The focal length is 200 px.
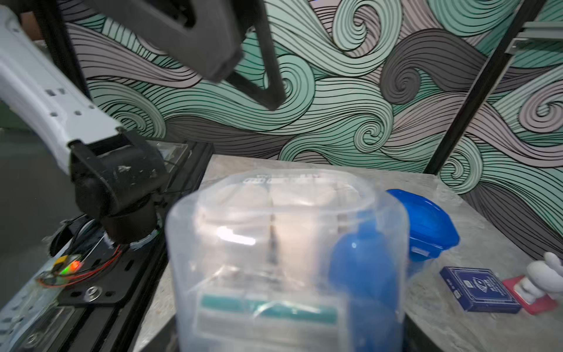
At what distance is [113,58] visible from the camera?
45.7 centimetres

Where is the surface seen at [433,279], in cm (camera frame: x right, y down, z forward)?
(26.1, 17.5, 35.2)

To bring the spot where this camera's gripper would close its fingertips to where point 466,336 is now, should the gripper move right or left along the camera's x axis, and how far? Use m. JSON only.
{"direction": "right", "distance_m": 0.259}

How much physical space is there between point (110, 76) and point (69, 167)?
1.306 feet

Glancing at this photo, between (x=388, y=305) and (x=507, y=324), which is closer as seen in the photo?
(x=388, y=305)

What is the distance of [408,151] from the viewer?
66.6cm

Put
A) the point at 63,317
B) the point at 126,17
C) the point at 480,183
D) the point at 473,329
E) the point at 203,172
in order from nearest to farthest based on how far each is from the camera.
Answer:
the point at 126,17, the point at 63,317, the point at 473,329, the point at 203,172, the point at 480,183

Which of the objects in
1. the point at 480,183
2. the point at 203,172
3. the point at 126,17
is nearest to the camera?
the point at 126,17

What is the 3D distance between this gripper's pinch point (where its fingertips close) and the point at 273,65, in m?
0.135

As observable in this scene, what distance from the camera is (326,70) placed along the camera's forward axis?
0.515 m

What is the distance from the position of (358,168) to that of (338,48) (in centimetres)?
33.9

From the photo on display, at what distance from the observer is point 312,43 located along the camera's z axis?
0.480 metres

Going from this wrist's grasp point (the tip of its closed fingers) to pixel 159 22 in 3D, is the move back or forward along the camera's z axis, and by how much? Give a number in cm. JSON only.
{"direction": "back", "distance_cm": 2.5}

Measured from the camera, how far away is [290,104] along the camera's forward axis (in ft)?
1.806

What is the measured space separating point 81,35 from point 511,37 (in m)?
0.995

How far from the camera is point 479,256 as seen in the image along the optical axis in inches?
16.46

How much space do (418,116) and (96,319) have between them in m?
0.796

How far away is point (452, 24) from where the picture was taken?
0.485m

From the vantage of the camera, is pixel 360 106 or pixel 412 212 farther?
pixel 360 106

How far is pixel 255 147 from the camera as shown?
605 mm

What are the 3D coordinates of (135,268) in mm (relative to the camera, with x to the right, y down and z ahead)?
(-209, 121, 271)

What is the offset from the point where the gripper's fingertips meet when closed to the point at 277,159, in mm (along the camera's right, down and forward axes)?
(-29, -94, 542)

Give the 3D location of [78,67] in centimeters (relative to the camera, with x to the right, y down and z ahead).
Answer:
(-47.6, -22.5, 45.0)

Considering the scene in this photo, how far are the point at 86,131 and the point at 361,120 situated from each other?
593mm

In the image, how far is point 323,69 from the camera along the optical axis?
51.3 centimetres

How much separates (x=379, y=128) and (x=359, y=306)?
620 mm

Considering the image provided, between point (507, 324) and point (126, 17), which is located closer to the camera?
point (126, 17)
